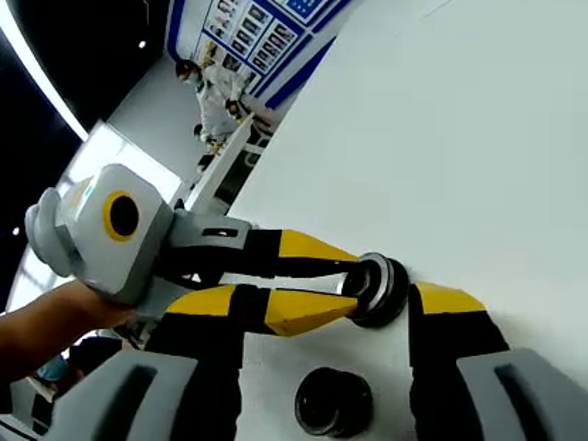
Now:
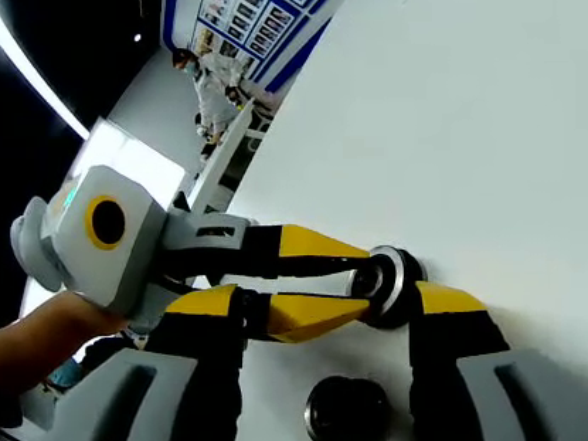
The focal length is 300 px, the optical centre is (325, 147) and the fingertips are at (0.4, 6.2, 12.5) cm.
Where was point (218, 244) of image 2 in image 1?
[222, 244]
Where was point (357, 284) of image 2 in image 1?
[347, 284]
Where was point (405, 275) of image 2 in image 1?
[391, 279]
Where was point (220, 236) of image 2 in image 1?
[224, 236]
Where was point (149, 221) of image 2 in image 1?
[158, 219]
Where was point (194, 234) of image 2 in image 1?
[200, 234]
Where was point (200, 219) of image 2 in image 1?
[205, 220]
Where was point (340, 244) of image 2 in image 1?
[334, 249]
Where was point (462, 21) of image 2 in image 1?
[455, 53]
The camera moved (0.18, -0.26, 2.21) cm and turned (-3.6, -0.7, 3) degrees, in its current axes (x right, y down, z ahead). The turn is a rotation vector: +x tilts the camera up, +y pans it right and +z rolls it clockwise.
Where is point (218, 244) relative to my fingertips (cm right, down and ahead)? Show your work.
Same point in image 1: (222, 244)
Lens distortion: large, but it mostly cancels out here
Without the rotation = (222, 244) rotated by (3.6, 0.7, -3) degrees = (233, 228)
Disparity in y = 228 - 244 = -16 px
Pixels from centre = 228 - 147 = 81 px
Depth = (focal length * move down - pixels from centre * move ahead) / disparity = (300 * (-0.26) - 81 * 2.21) / (-16) = (-78 - 179.01) / (-16) = -257.01 / (-16) = 16.1 cm
Right of the camera ~ -6.2 cm
Down from the camera ~ 5.7 cm
Offset = (right, down, depth) - fingertips = (-6.2, 5.7, 16.1) - (0.4, 6.2, 12.5) = (-6.6, -0.5, 3.6) cm
Would closing now pinch that exact spot? no
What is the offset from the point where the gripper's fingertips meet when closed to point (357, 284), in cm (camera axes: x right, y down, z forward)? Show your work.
Same point in image 1: (347, 284)
Lens distortion: small
Without the rotation = (347, 284) rotated by (3.6, 0.7, -3) degrees = (357, 261)
Disparity in y = 261 - 284 = -23 px
Pixels from centre = 261 - 147 = 114 px
Depth = (focal length * move down - pixels from centre * move ahead) / disparity = (300 * (-0.26) - 114 * 2.21) / (-23) = (-78 - 251.94) / (-23) = -329.94 / (-23) = 14.3 cm
Right of the camera ~ 1.7 cm
Down from the camera ~ 7.1 cm
Offset = (right, down, depth) - fingertips = (1.7, 7.1, 14.3) - (0.4, 6.2, 12.5) = (1.3, 0.9, 1.8) cm
Would closing now pinch that exact spot? no
